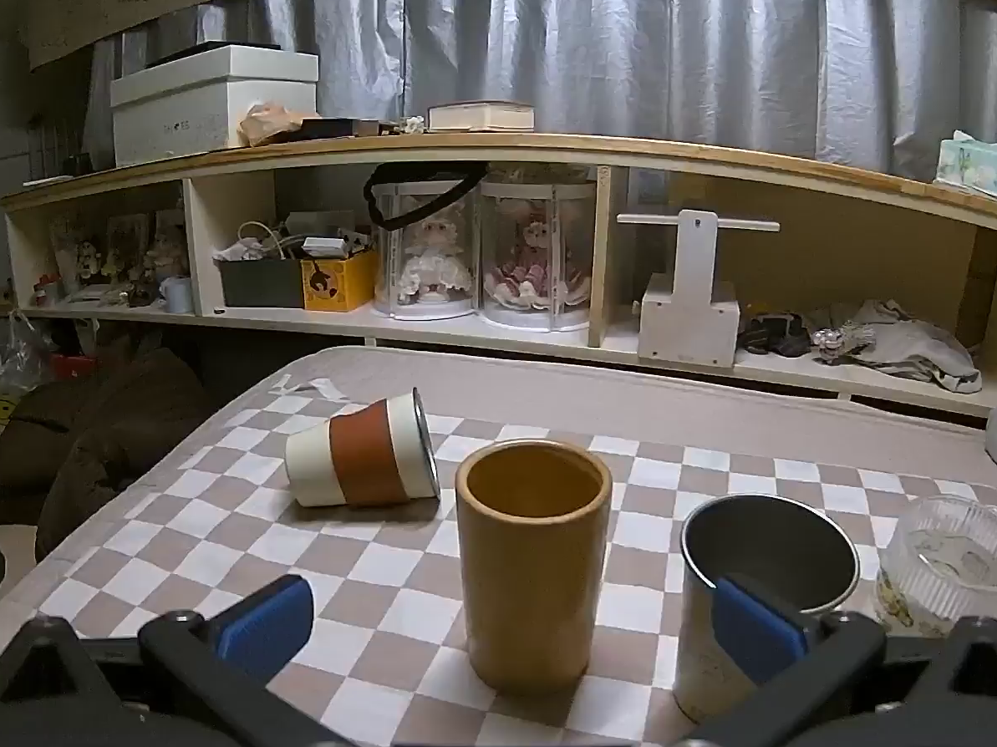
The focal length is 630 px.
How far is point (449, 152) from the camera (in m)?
0.782
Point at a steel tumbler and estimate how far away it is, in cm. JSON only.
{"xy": [790, 549], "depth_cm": 29.0}
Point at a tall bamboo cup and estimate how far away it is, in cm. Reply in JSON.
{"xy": [533, 564], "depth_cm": 26.6}
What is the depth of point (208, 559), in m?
0.397
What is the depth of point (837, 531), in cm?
27.0
